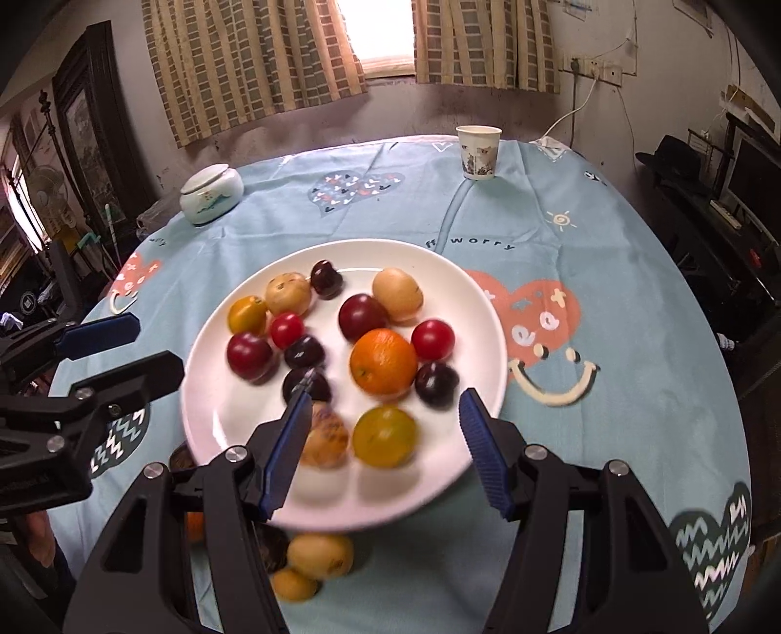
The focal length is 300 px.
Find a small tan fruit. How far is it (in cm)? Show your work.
Pixel: (394, 289)
Edges: (381, 271), (415, 315)
Apparent span = √((415 - 381)² + (315 - 271)²) = 56 px
True span ≈ 4.4 cm
Depth = focal length · true span / apparent span = 300 · 4.4 / 56 = 23.6 cm
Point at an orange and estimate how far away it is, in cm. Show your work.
Pixel: (383, 362)
Edges: (353, 348), (413, 378)
Apparent span = √((413 - 353)² + (378 - 348)²) = 67 px
True span ≈ 4.3 cm
Depth = focal length · true span / apparent span = 300 · 4.3 / 67 = 19.3 cm
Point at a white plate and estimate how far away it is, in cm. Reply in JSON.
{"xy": [354, 496], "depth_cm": 16.2}
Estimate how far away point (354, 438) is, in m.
0.169
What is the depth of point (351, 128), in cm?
97.2
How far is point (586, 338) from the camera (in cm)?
21.5
